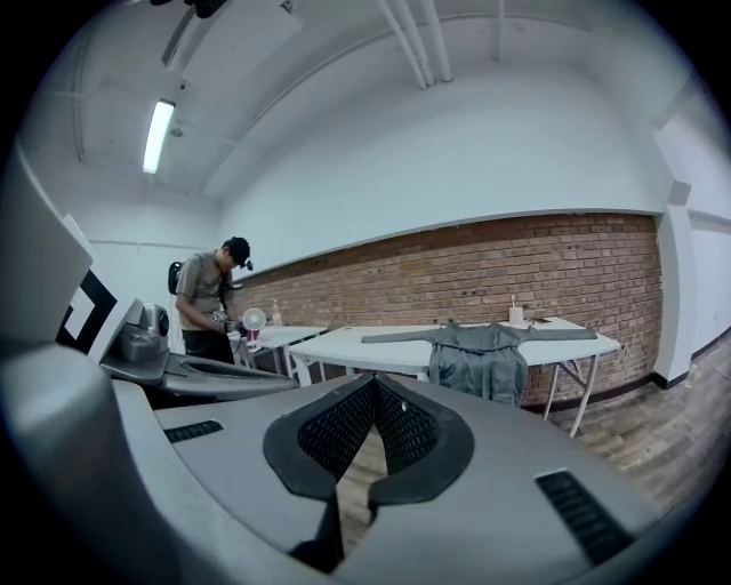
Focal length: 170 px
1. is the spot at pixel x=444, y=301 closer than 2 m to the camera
yes
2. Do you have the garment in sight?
yes
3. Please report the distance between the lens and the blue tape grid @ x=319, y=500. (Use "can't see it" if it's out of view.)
can't see it
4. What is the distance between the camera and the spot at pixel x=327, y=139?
1.36 m
